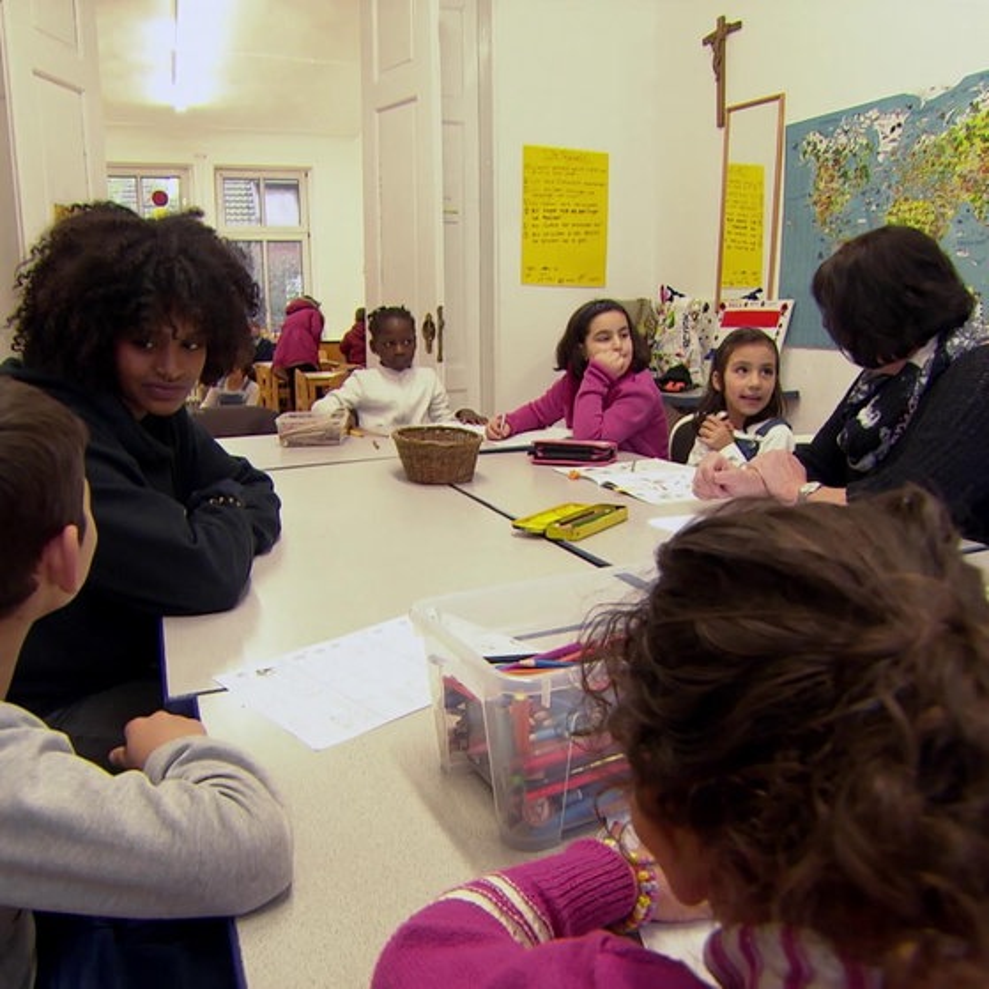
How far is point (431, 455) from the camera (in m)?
2.082
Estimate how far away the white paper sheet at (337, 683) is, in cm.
105.0
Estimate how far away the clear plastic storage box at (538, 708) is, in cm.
77.5
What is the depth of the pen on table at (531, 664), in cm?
80.7
